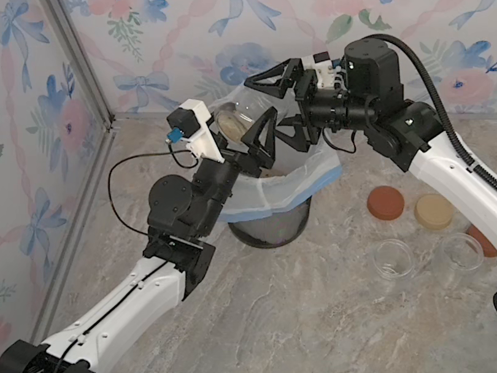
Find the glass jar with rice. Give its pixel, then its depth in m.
(389, 257), 0.959 m
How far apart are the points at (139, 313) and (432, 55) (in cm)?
91.0
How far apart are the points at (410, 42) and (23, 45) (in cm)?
83.6
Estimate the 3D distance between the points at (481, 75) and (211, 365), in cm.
92.8
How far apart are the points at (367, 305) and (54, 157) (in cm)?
76.0
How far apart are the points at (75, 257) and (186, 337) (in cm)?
32.7
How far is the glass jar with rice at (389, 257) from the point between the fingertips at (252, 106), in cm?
46.6
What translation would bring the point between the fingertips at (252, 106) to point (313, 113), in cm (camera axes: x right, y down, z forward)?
9.2, 1.6, -4.0
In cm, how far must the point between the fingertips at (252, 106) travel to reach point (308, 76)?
10.2
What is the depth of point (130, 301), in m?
0.52
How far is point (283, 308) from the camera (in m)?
0.91
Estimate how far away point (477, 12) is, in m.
1.03
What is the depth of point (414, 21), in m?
1.05
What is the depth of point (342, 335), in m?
0.87
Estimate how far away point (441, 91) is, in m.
1.21
